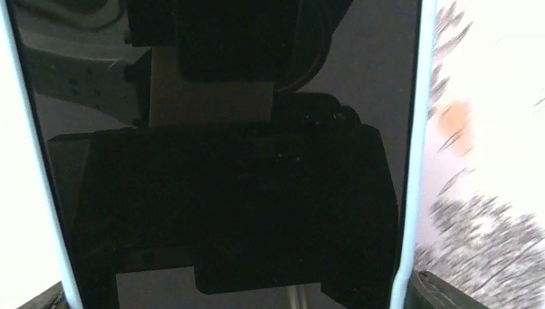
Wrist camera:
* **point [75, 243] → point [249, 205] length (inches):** 1.4
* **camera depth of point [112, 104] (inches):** 2.6
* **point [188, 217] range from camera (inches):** 3.0
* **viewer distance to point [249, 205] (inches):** 3.0
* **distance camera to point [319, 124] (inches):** 2.9
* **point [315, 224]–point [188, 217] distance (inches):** 1.0
